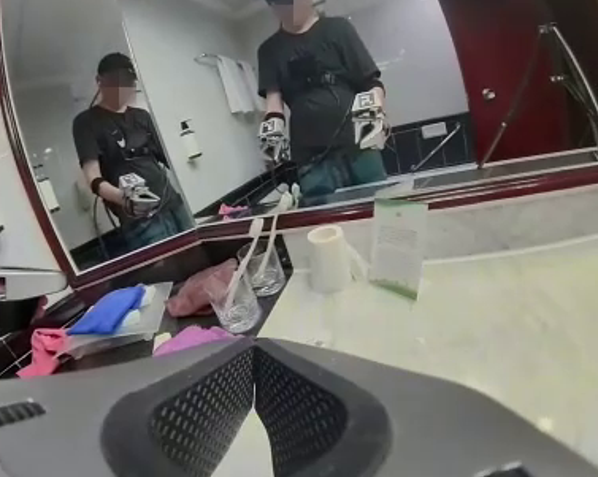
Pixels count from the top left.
- what is distance of the spot at pixel (337, 262) to the camera
A rough figure will do.
- 408 millimeters
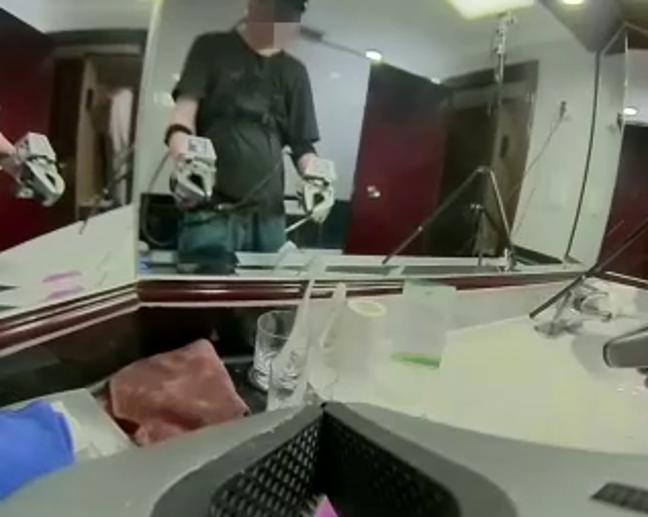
- what is distance of the cup @ (279, 354) to the camera
A rough figure will do.
- 409 millimeters
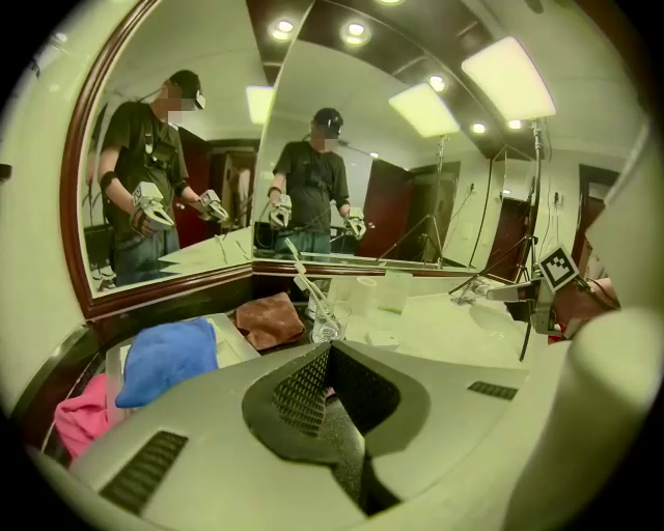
- what is distance of the spot at pixel (439, 290) to the camera
A rough figure will do.
- 711 millimeters
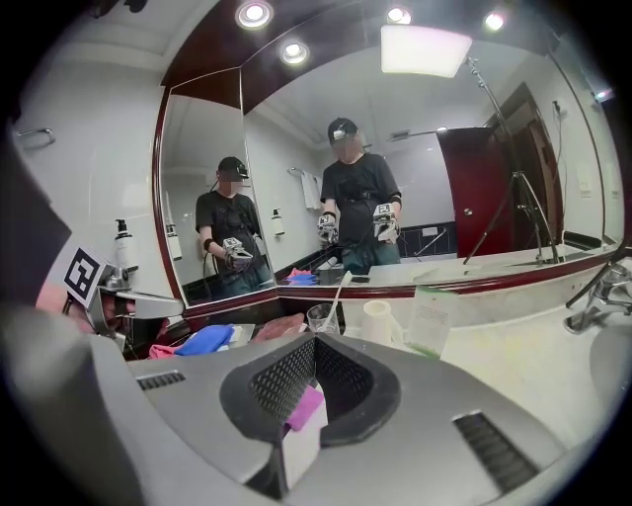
- what is distance of the spot at pixel (434, 264) to the camera
A rough figure will do.
- 705 millimeters
